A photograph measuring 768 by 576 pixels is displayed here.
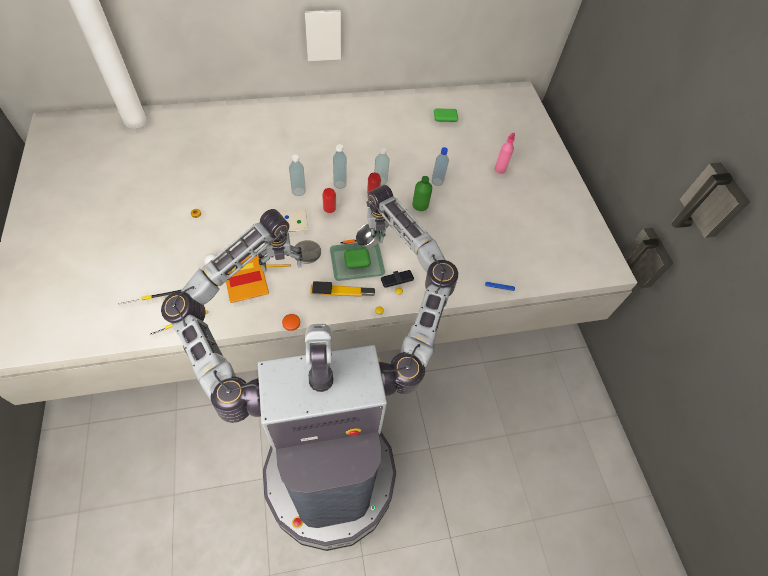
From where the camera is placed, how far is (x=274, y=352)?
213.9cm

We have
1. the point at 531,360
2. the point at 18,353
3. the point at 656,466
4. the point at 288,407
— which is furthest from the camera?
the point at 531,360

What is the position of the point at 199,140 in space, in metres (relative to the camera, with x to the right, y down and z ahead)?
(-0.927, -0.741, 2.541)

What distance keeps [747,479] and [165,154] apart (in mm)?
2890

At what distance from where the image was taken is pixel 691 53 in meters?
1.972

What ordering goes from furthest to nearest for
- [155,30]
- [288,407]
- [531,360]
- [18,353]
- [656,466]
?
[531,360] → [656,466] → [155,30] → [18,353] → [288,407]

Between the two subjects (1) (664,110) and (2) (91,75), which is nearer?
(1) (664,110)

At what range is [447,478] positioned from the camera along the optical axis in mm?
2526

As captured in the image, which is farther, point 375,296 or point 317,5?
point 317,5

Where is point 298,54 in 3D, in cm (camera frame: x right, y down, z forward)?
(-43.5, -118.7, 257.1)

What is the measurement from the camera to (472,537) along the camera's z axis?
7.846 feet

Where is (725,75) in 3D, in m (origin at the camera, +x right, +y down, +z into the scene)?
(1.239, -0.771, 1.835)

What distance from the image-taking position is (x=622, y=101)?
2.404 metres

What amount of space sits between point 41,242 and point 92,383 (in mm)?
649

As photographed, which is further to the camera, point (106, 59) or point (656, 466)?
point (656, 466)

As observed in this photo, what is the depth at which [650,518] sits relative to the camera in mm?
2492

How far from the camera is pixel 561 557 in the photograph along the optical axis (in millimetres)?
2372

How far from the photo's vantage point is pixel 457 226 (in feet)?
7.739

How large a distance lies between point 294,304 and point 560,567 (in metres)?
1.732

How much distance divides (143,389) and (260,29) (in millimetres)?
1912

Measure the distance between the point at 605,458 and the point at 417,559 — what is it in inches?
43.55

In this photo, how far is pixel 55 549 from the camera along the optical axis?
7.381ft

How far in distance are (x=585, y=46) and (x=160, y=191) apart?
2258mm
